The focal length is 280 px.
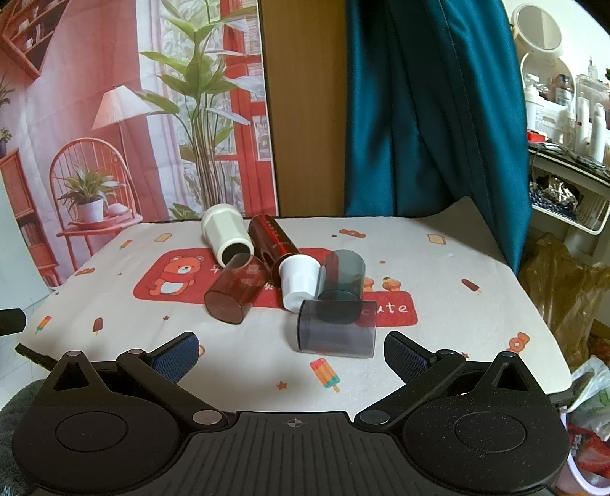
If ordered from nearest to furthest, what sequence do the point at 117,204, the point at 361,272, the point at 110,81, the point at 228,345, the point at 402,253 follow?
1. the point at 228,345
2. the point at 361,272
3. the point at 402,253
4. the point at 110,81
5. the point at 117,204

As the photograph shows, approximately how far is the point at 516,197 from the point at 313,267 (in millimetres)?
390

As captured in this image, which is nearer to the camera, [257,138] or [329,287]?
[329,287]

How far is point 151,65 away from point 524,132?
3.158 ft

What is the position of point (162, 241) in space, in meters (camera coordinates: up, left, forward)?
(0.063, 0.332, 0.645)

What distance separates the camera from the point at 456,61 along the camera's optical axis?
31.6 cm

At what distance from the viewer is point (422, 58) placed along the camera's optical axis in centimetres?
37.5

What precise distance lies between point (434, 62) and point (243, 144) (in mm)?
608

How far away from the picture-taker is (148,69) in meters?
0.62

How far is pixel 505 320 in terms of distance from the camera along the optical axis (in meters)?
0.35

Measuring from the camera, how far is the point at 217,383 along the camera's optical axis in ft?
1.02

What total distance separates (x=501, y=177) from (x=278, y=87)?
617 mm

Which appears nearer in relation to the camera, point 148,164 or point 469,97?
point 469,97

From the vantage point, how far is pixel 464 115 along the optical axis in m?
0.38

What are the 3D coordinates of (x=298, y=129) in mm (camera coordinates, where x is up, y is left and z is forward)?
(375, -2, 713)

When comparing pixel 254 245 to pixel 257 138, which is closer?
pixel 254 245

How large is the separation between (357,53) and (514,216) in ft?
1.47

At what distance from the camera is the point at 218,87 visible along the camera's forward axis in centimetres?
69.8

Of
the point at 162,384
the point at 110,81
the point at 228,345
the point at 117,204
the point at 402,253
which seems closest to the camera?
the point at 162,384

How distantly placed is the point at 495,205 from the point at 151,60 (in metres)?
0.98

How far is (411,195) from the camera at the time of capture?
0.62 meters

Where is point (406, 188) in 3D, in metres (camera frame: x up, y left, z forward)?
(0.183, -0.254, 0.611)

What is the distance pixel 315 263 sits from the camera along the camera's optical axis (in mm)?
430
